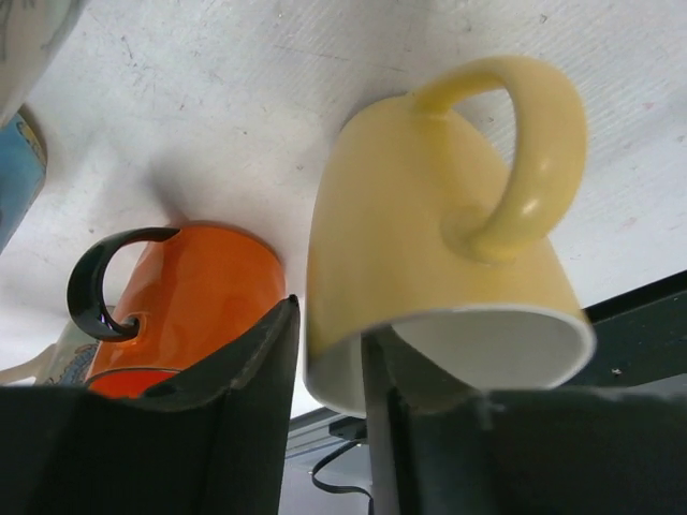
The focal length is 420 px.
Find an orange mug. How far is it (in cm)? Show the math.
Pixel: (204, 281)
Opposite edges: (90, 334), (257, 239)
Size in the image = √((257 − 90)² + (334 − 239)²) = 192 px
Real size ≈ 9.2 cm
Distance = focal length × real size ÷ size in the image = 420 × 9.2 ÷ 192 = 20.1 cm
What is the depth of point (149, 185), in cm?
20.1
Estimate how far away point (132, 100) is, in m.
0.167
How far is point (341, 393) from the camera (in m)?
0.138
